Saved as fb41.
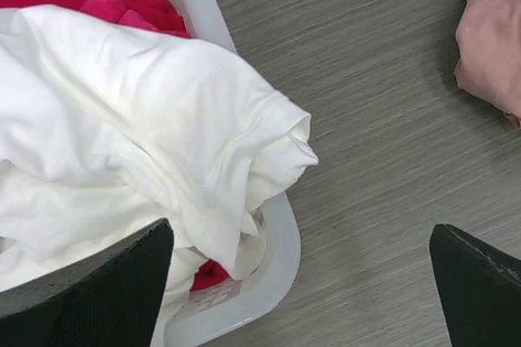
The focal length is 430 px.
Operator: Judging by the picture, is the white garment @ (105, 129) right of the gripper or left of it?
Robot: Left
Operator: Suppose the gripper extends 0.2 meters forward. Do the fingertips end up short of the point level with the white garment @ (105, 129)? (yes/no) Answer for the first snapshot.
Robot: No
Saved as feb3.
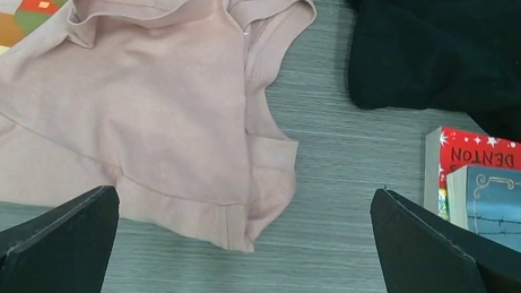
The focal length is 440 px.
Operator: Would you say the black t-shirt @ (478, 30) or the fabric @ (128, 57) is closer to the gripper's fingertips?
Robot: The fabric
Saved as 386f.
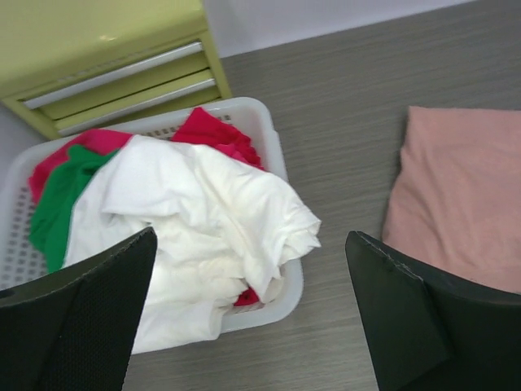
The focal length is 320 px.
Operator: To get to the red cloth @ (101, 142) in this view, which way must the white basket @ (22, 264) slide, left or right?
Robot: Right
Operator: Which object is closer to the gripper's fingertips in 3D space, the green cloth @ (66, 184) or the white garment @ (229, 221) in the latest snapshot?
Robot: The white garment
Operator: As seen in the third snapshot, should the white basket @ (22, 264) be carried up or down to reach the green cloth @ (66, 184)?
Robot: Up
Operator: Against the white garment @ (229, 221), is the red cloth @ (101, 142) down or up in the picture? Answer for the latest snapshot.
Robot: Up
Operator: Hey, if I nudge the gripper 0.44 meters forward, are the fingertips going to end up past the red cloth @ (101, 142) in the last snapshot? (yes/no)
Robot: Yes
